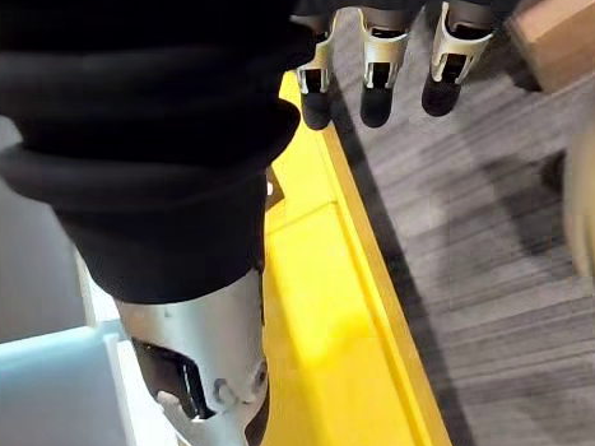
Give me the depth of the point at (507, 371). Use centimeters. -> 56.1 centimeters
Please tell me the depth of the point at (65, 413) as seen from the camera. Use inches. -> 33.8 inches
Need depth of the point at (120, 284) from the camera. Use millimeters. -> 63 millimeters
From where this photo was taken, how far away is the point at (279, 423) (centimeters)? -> 53.3 centimeters
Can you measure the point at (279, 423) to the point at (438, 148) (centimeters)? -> 48.2 centimeters
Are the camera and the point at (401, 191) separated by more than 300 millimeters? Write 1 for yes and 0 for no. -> 1
